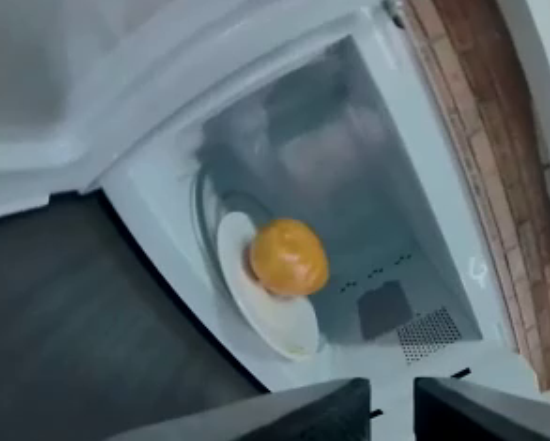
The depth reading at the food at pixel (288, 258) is 24.1 cm.
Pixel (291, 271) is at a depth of 24.4 cm.
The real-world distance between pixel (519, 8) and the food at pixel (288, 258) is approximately 72.6 cm.
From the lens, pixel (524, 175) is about 56.5 cm away.
